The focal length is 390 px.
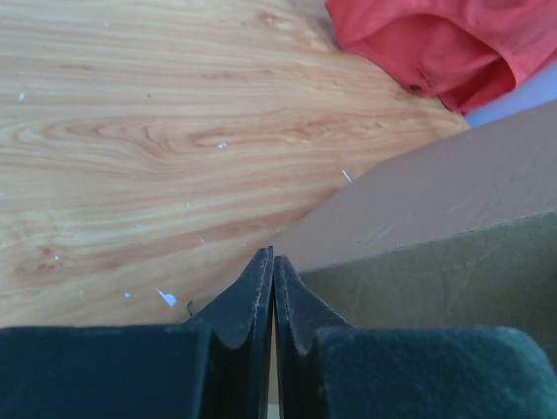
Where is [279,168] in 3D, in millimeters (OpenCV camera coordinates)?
(1, -42, 394)

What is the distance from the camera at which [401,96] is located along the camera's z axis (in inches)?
24.16

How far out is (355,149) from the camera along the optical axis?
18.78 inches

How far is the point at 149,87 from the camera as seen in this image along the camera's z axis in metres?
0.359

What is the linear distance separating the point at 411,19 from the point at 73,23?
0.437m

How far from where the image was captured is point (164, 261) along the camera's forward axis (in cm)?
28.4

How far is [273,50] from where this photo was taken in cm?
49.3

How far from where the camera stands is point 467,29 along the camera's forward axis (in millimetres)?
532

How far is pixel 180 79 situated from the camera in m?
0.384

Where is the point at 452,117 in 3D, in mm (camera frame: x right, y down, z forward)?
(306, -162, 676)

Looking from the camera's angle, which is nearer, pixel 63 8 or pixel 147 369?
pixel 147 369

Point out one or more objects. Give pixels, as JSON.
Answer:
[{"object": "box wall", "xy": [445, 268]}]

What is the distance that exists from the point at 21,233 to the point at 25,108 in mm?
104

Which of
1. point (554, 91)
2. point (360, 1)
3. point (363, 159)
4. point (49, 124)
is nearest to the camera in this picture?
point (49, 124)

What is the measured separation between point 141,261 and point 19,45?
208mm

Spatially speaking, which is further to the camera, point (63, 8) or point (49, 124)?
point (63, 8)

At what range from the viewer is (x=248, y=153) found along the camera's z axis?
15.02 inches

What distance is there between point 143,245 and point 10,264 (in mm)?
83
